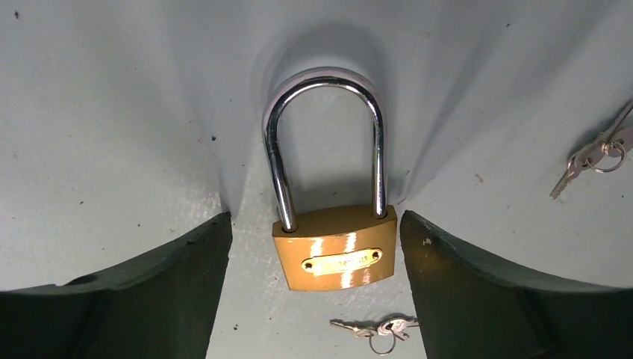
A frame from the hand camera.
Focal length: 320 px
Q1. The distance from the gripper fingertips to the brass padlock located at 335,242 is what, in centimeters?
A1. 1.4

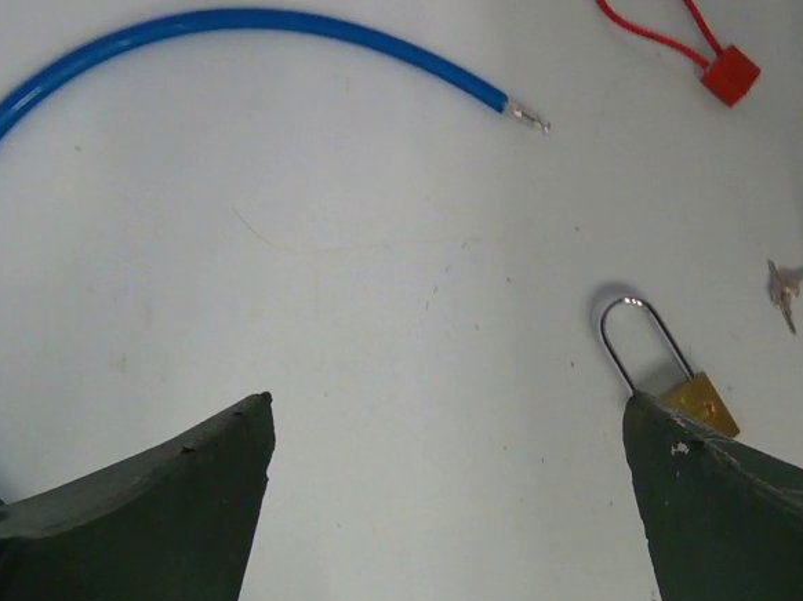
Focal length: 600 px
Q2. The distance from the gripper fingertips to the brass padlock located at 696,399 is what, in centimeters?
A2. 26.5

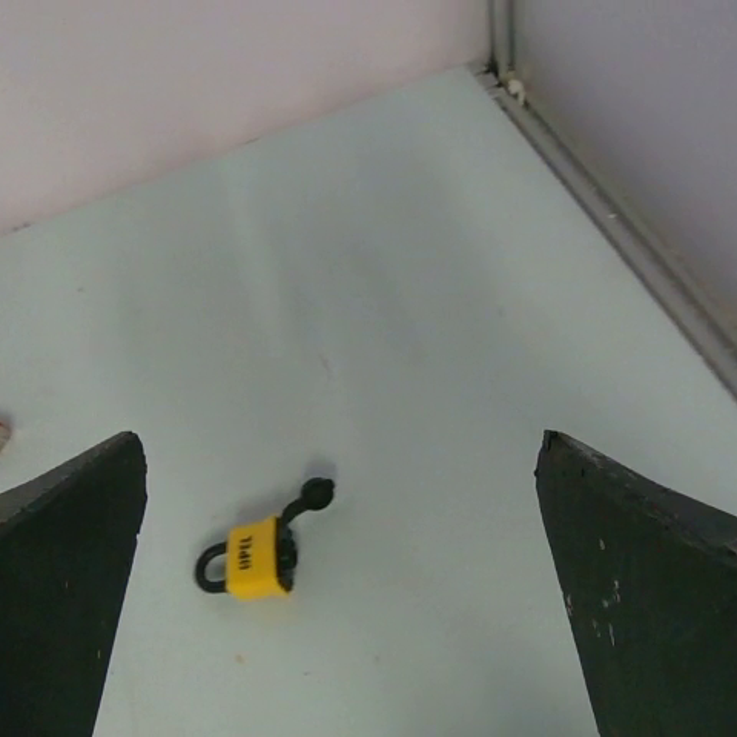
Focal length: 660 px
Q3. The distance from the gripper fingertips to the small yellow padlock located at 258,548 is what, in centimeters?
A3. 28.1

